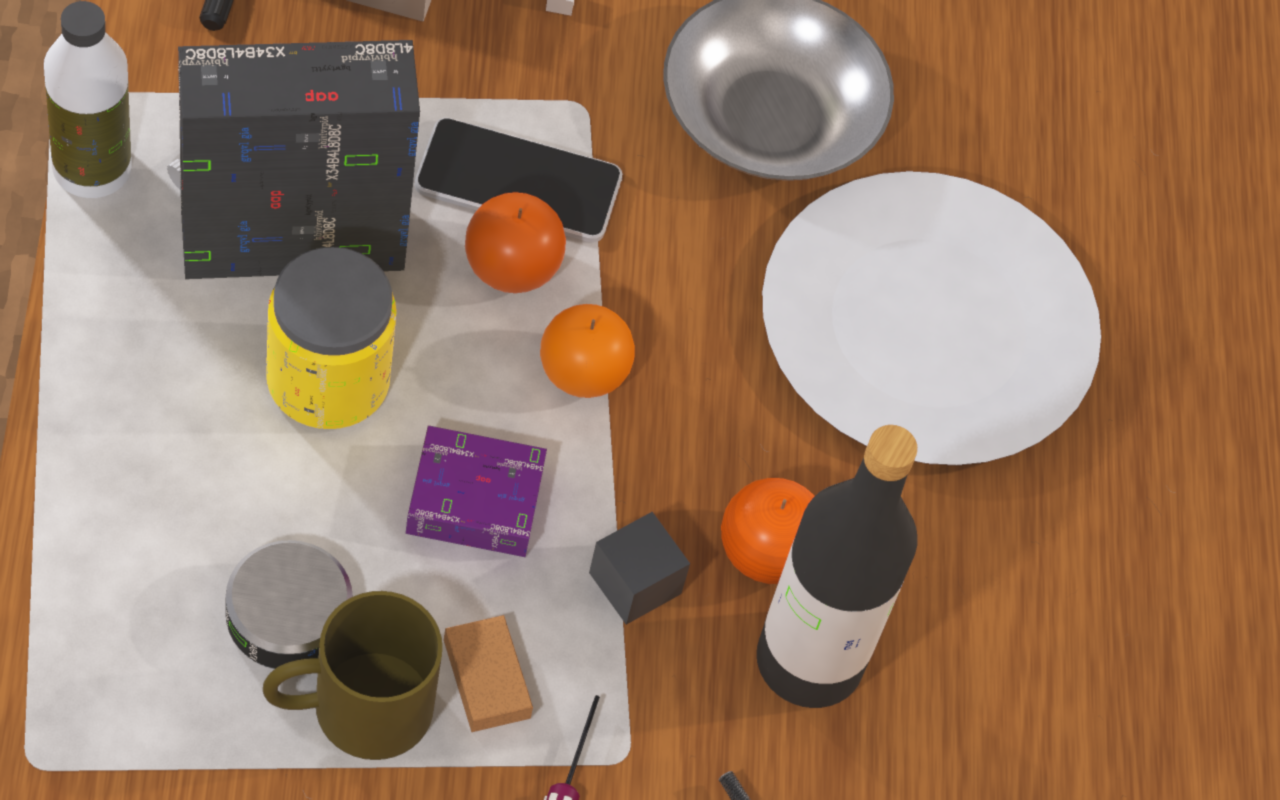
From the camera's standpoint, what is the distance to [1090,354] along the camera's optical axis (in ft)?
7.386

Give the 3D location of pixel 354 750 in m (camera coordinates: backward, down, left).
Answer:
(-2.028, 0.233, 0.189)

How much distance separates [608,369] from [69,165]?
418mm

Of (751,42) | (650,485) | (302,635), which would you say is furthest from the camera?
(751,42)

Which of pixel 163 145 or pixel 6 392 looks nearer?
pixel 163 145

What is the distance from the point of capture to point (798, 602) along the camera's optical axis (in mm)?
1990

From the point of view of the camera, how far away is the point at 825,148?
2326 millimetres

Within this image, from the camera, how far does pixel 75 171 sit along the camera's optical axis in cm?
220.4

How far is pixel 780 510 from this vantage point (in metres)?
2.093

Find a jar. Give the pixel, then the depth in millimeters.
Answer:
[330, 338], 2064 millimeters

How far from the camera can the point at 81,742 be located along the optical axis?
2.019 meters

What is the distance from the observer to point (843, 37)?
7.721 feet

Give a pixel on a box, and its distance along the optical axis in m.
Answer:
[488,673], 2.057 m

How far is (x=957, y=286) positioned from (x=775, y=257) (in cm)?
14.0

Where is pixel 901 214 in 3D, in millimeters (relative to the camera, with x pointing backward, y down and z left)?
(-2300, -140, -197)

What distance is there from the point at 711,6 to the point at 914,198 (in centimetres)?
21.6

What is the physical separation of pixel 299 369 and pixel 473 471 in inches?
5.53

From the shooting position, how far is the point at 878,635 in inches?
80.01
